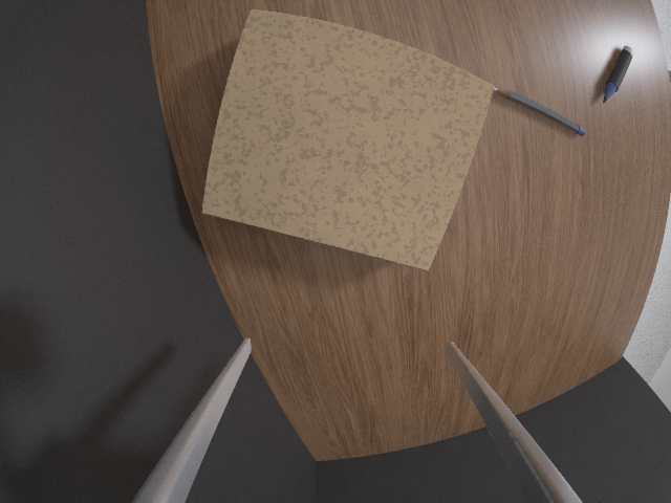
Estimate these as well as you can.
(1) distance camera pixel <383, 160>
Solution: 7.6 inches
(2) distance camera the pencil located at <541, 110>
Solution: 7.8 inches
(3) distance camera the box located at <343, 138>
Solution: 7.3 inches
(4) distance camera the marker located at <608, 86>
Solution: 6.9 inches
(5) distance camera pixel <145, 242>
Solution: 6.7 inches
(6) distance camera pixel <177, 15>
Solution: 6.5 inches
(7) How much depth separates pixel <522, 95> from pixel <608, 386>?
Solution: 6.1 inches
